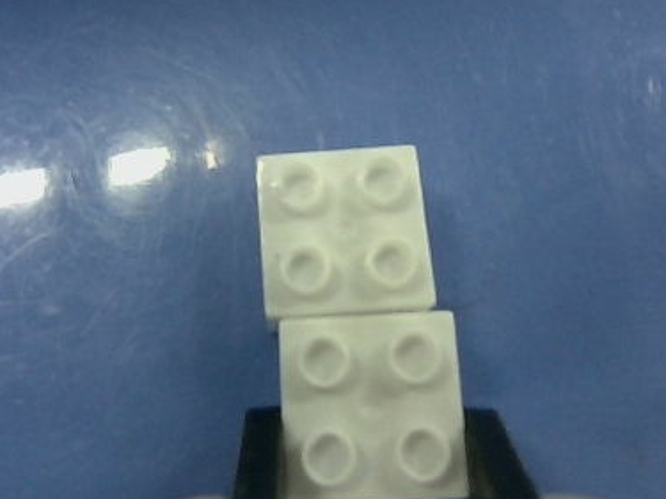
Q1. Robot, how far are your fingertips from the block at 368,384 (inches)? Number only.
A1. 1.1

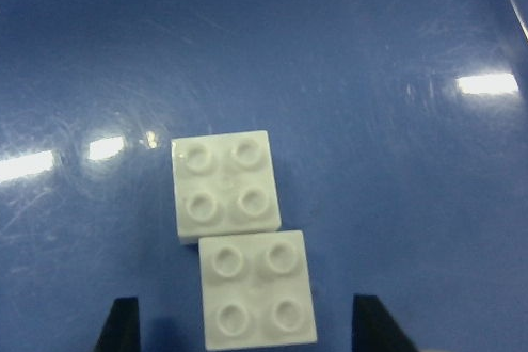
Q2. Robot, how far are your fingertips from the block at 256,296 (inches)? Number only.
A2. 1.0

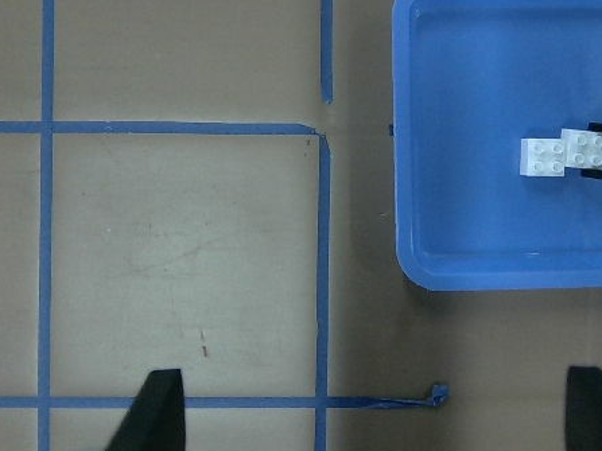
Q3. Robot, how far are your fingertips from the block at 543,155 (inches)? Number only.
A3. 16.1

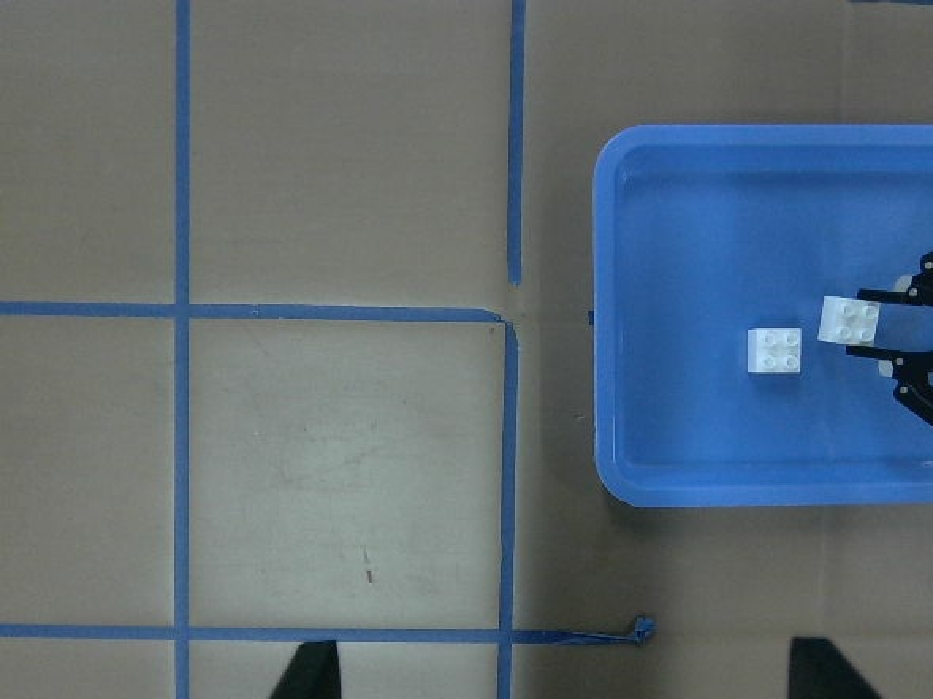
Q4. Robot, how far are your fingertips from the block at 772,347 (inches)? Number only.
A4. 16.1

